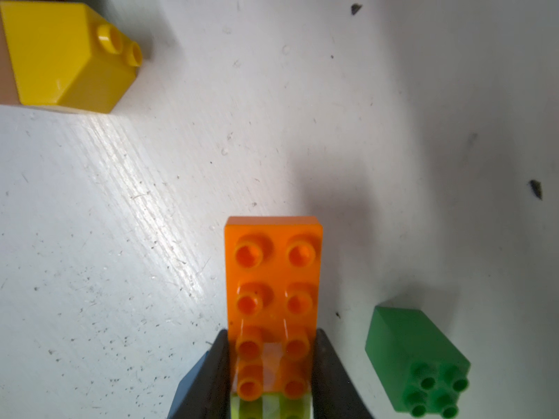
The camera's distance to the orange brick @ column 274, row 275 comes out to 7.6 centimetres.
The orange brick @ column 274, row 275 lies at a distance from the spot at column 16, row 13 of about 11.4 centimetres.
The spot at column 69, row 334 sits 13.3 centimetres from the camera.
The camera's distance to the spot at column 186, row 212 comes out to 11.7 centimetres.
